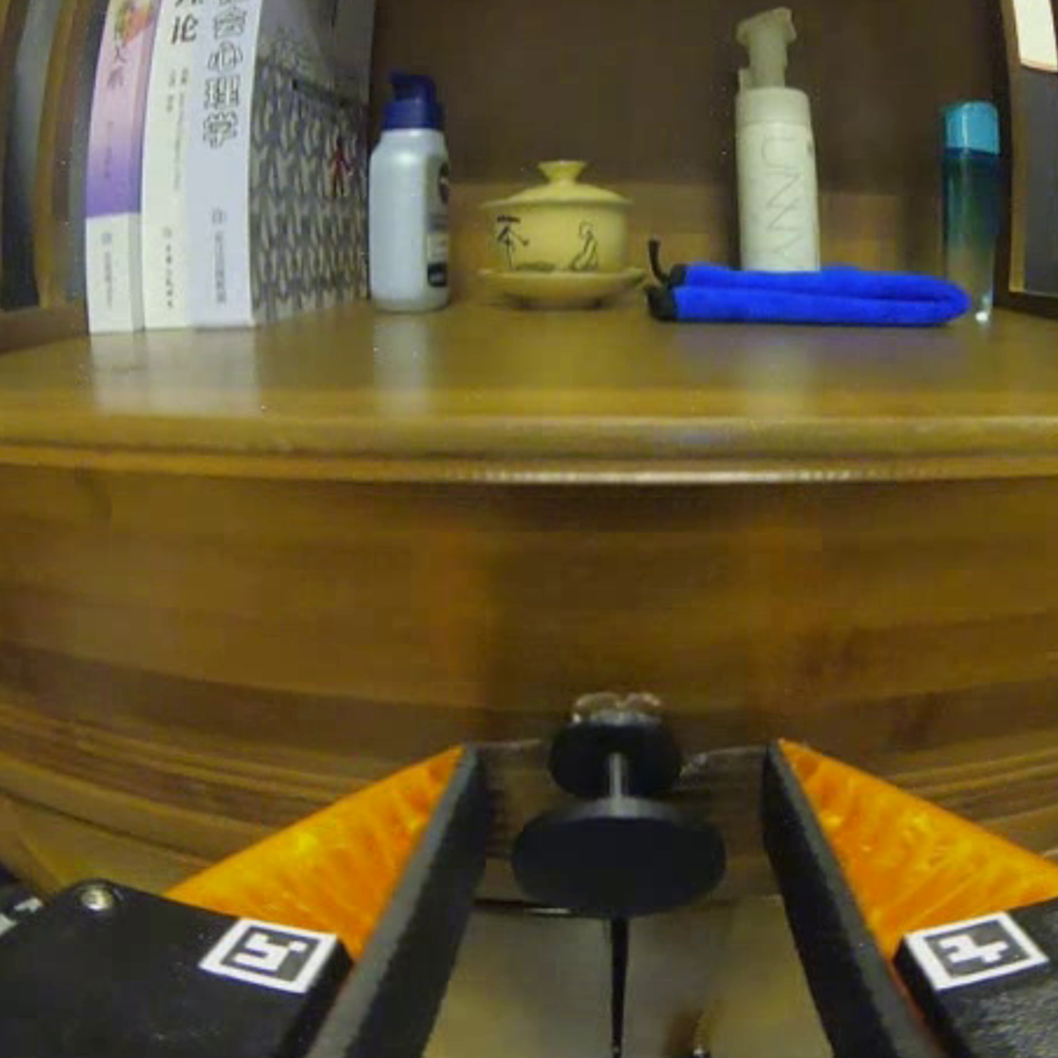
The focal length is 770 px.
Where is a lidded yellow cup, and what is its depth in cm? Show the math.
Location: (557, 234)
Opposite edges: (489, 233), (631, 233)
Size in the image = 631 − 489 = 142 px
Physical size ≈ 6.8 cm
Distance = focal length × physical size ÷ size in the image = 770 × 6.8 ÷ 142 = 36.9 cm
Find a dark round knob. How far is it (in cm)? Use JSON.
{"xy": [617, 839], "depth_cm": 11.2}
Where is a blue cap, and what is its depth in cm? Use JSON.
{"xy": [412, 103], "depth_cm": 33.2}
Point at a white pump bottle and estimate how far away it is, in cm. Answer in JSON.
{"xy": [774, 150], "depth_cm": 37.1}
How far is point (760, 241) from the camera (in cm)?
38.7
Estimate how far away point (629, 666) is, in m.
0.139
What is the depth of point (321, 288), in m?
0.381
